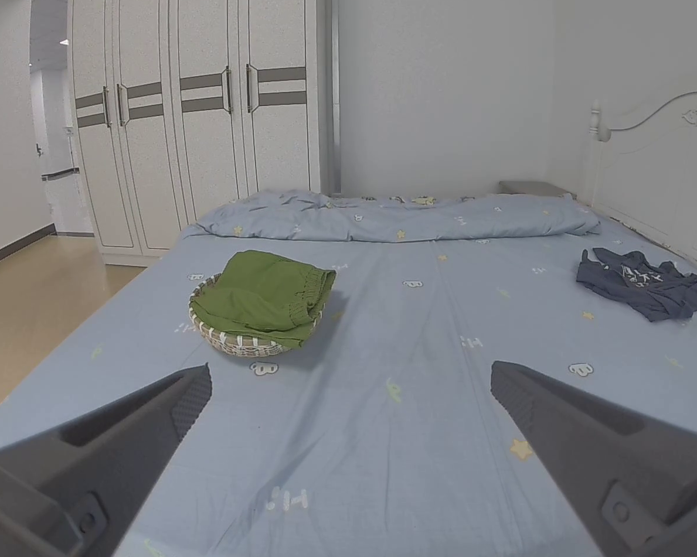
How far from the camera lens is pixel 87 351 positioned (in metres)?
0.538

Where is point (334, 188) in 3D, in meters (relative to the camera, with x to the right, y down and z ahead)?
(-0.098, -0.616, 2.020)

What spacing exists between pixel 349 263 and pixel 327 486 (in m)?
0.626

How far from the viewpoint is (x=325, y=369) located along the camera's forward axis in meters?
0.548

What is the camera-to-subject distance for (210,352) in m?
0.576

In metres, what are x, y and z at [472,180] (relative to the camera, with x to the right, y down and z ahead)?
(0.877, -0.669, 1.963)

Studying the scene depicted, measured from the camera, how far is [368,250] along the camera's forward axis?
0.984 metres

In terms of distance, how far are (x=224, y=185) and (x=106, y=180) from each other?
0.830 metres

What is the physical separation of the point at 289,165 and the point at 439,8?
1.421 metres

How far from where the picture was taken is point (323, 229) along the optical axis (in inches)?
42.53

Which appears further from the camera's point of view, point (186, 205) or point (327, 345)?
point (186, 205)

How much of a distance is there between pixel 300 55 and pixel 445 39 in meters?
1.025

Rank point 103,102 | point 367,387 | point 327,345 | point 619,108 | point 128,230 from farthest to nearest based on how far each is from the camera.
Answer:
point 128,230 > point 103,102 > point 619,108 > point 327,345 > point 367,387

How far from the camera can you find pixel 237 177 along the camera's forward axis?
1487 mm

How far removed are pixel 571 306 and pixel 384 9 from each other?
1917mm

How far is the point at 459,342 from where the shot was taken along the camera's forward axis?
60.1 centimetres

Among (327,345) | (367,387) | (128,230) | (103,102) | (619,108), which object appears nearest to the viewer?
(367,387)

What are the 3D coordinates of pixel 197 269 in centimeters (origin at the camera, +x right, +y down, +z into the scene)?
(-46.1, -1.5, 87.7)

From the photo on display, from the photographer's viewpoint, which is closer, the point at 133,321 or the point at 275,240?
the point at 133,321

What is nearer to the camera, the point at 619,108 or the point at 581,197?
the point at 619,108

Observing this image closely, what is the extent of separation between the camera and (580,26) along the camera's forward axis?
3.740 ft

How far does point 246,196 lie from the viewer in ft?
5.059

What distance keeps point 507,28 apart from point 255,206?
1971mm
